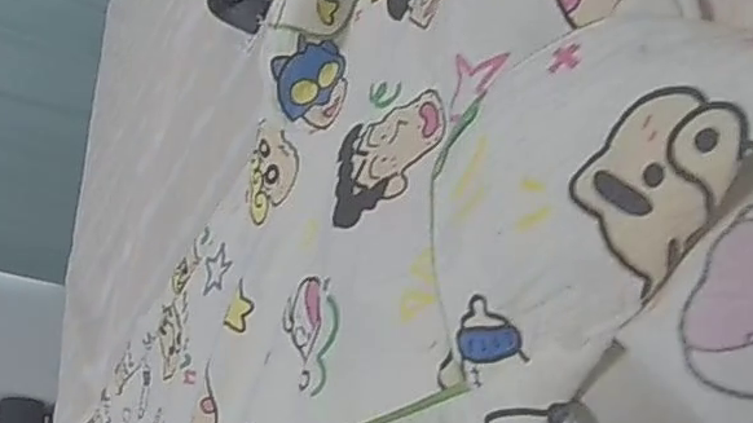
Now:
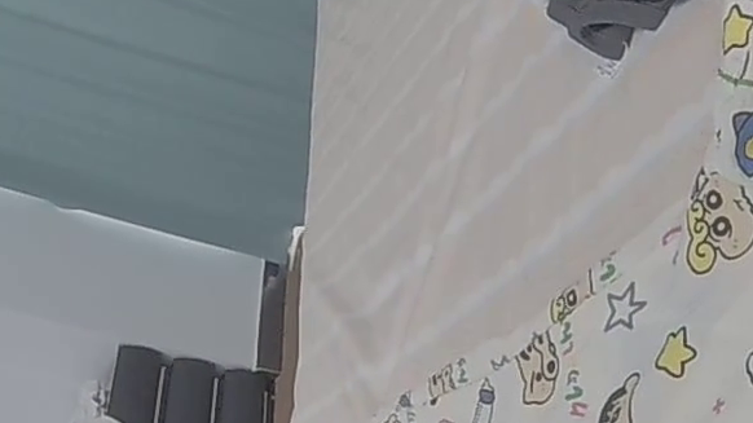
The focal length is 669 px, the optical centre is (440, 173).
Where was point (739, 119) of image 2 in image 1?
[278, 64]
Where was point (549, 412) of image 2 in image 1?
[175, 384]
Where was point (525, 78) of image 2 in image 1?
[202, 64]
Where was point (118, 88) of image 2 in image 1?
out of view
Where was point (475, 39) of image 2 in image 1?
[180, 34]
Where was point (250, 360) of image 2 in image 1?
hidden
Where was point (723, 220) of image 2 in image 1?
[273, 167]
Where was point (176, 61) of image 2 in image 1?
out of view
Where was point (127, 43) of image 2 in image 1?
out of view
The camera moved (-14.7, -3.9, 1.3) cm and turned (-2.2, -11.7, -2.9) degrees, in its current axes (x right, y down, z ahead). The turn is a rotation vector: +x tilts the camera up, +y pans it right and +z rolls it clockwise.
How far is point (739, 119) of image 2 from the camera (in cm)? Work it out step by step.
In image 1: (278, 64)
Lens distortion: too large to triangulate
Estimated depth ≈ 29.3 cm
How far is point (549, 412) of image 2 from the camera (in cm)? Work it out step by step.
In image 1: (175, 384)
Lens distortion: too large to triangulate
Estimated depth ≈ 38.0 cm
